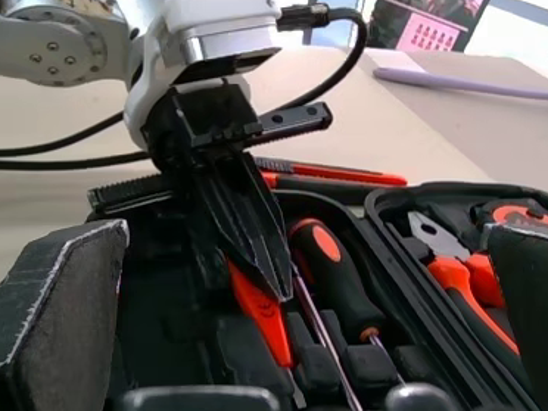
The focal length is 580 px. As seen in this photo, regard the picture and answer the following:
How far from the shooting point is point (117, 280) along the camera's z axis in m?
0.099

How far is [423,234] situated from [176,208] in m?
0.137

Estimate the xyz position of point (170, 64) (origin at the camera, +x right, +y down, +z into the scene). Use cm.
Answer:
(-4.2, -5.8, 23.8)

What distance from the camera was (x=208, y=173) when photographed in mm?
262

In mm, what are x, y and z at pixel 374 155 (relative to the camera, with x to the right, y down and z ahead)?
(81, -40, 469)

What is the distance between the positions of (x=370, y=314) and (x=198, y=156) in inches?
4.00

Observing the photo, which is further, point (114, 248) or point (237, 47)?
point (237, 47)

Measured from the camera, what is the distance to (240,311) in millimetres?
248

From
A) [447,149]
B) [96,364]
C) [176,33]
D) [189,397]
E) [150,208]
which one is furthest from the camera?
[447,149]

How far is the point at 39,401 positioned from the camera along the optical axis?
62mm

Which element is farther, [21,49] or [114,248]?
[21,49]

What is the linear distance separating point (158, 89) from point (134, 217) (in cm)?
6.6

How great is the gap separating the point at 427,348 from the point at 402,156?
0.253m

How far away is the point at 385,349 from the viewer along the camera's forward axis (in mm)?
248

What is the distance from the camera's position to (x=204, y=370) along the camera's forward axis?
0.753ft

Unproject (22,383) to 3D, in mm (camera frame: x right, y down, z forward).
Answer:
(-26, 18, 59)

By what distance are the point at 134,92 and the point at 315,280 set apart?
12.2cm

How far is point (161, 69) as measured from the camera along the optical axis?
0.244m

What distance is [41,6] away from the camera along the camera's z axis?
0.924 feet

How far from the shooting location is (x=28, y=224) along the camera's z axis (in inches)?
12.29

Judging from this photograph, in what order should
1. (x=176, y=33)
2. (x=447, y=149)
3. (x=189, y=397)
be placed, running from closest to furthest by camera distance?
(x=189, y=397), (x=176, y=33), (x=447, y=149)

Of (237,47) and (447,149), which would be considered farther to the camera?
(447,149)
